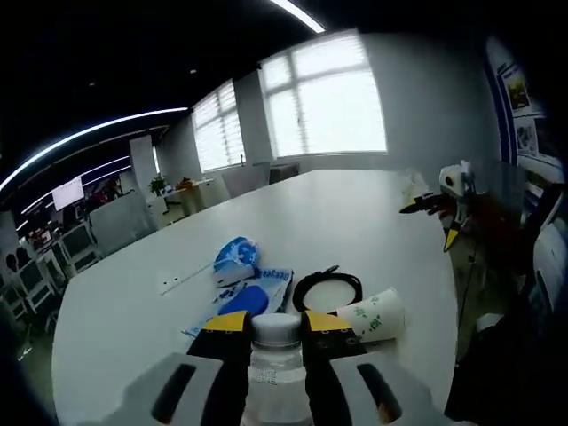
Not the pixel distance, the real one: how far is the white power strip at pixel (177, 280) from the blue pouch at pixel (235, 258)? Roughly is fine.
19cm

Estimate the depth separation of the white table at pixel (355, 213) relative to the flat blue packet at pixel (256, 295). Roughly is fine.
34cm

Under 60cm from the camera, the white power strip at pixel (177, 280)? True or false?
true

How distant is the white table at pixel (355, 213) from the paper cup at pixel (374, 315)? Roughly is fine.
52cm

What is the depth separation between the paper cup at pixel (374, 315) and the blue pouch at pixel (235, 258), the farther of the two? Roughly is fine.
21cm

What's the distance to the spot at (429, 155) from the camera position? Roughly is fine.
149cm

